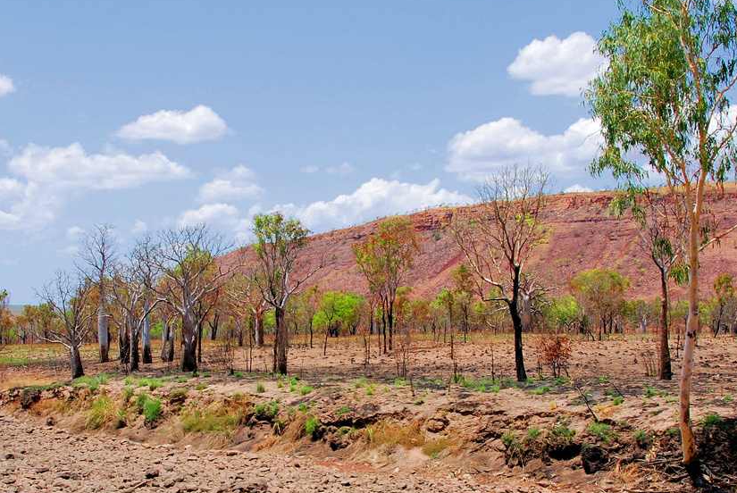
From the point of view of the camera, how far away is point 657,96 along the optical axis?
1584cm

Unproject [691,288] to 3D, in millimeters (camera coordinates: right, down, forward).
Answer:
(6228, 873, 15019)

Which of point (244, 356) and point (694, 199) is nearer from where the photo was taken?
point (694, 199)

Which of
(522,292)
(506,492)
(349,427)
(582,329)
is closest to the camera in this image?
(506,492)

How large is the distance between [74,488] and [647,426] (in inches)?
508

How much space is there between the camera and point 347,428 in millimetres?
20401

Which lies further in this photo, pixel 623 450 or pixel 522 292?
pixel 522 292

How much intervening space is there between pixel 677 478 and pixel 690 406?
1675 mm

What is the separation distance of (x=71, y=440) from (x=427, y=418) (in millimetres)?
12398

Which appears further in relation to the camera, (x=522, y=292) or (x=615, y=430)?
(x=522, y=292)

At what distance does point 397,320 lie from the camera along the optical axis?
75.7 metres

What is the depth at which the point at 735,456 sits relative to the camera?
1527cm

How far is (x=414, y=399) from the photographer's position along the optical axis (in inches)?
836

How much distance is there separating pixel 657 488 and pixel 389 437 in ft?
22.5

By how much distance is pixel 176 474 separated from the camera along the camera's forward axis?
58.3 ft

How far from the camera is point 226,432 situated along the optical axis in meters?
22.3

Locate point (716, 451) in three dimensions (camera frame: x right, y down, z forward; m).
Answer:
(7.08, 4.23, 15.43)

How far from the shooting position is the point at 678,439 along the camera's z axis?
624 inches

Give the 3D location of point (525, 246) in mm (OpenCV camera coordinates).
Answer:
(5589, 99, 27642)

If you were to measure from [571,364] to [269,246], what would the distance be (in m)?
16.7

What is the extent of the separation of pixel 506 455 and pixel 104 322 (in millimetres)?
42429

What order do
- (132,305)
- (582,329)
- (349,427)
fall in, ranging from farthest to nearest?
(582,329) → (132,305) → (349,427)

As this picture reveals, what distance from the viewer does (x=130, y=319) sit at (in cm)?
4493
